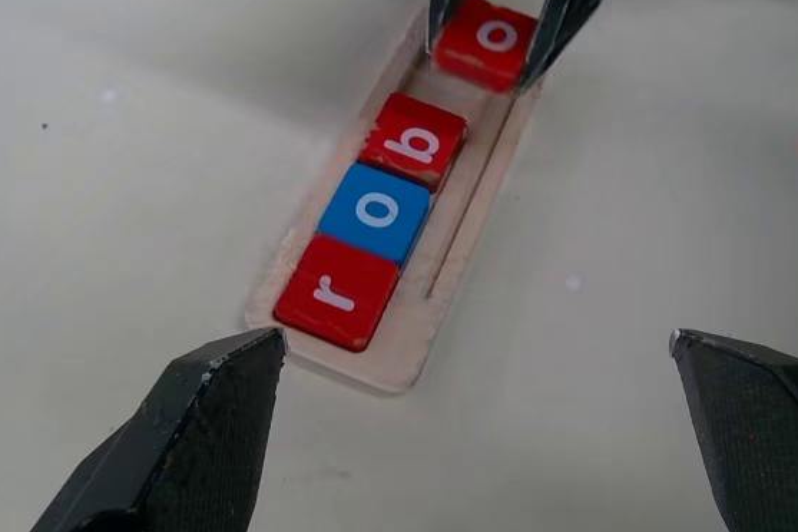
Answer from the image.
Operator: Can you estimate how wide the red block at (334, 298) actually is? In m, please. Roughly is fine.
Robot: 0.03
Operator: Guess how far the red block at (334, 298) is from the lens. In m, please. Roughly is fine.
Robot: 0.17
